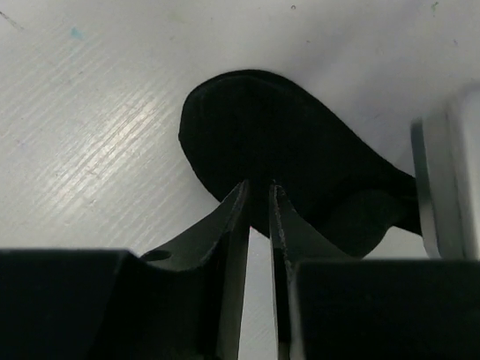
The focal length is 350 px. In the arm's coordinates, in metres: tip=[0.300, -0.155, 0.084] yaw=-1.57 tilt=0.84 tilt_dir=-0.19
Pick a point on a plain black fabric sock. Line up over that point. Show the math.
Plain black fabric sock: pixel (251, 125)
Spot straight below the gripper: (241, 171)
Gap right in the picture ≈ 0.006 m
Gap up in the picture ≈ 0.028 m
Picture right, in the arm's axes = (cos(yaw), sin(yaw)) = (cos(-1.57), sin(-1.57)) = (0.001, -1.000)
Picture up, in the arm's axes = (-sin(yaw), cos(yaw)) = (1.000, 0.001)
Move = gap right × picture right + gap up × picture up = 0.006 × (0.001, -1.000) + 0.028 × (1.000, 0.001) = (0.028, -0.006) m
Target = tip + move = (0.300, -0.155) + (0.028, -0.006) = (0.328, -0.161) m
Length of the move = √(0.028² + (-0.006)²) = 0.029 m
Lined up before moving (within 0.02 m)? 0.029 ≥ 0.02, so no
